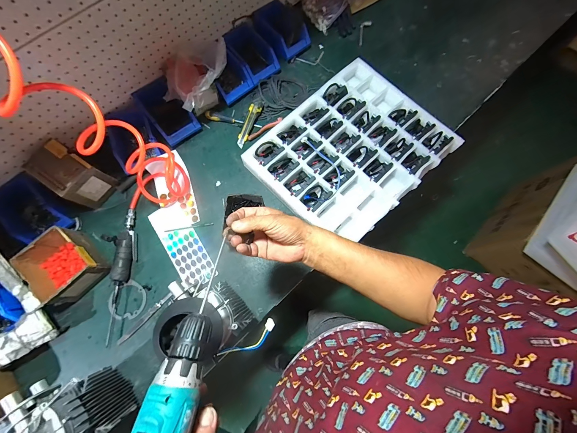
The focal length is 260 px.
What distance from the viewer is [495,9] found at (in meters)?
0.929

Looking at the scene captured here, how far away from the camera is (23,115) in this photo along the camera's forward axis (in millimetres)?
646

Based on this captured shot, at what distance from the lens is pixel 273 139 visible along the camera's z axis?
78.3 cm

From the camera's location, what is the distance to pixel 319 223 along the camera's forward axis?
2.387 feet

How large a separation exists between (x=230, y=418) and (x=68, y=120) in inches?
52.21

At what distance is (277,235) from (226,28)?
0.803 metres

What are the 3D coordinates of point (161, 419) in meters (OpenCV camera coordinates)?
(-0.118, 0.190, 0.242)

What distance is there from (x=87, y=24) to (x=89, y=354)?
2.677 feet

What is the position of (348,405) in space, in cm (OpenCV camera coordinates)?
(5.5, 17.1, 23.0)

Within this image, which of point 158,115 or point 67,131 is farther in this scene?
point 158,115

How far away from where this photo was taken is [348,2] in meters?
0.897

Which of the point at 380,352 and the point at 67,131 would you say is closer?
the point at 380,352

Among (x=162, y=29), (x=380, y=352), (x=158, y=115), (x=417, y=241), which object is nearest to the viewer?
(x=380, y=352)

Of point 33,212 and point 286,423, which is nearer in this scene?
point 286,423

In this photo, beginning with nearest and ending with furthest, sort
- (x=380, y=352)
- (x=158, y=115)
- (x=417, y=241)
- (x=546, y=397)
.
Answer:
1. (x=546, y=397)
2. (x=380, y=352)
3. (x=158, y=115)
4. (x=417, y=241)

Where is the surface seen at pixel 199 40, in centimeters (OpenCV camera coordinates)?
(-27.5, -54.9, 80.6)

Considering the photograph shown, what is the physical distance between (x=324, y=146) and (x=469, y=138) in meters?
1.685

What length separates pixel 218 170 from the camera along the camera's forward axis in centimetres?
82.6

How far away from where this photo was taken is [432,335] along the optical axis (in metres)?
0.272

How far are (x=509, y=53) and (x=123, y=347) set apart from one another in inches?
61.04

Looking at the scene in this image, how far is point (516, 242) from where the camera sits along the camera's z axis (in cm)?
126.7

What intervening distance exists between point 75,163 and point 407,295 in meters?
0.838

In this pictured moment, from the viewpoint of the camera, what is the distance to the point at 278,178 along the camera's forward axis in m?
0.753
